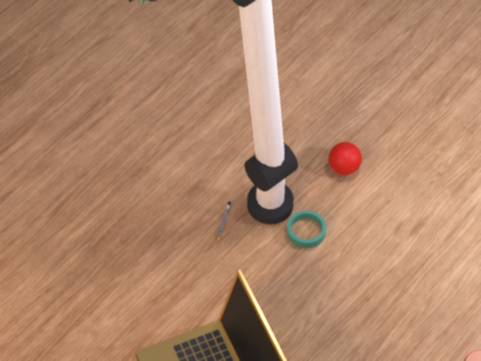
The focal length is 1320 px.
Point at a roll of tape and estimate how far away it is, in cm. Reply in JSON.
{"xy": [304, 241], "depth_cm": 313.5}
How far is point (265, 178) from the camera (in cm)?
303.9
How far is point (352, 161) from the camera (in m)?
3.224
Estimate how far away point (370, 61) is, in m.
3.497
